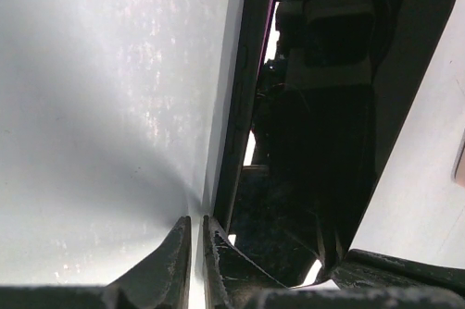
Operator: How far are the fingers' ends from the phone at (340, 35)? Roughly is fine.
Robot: Approximately 9 centimetres.
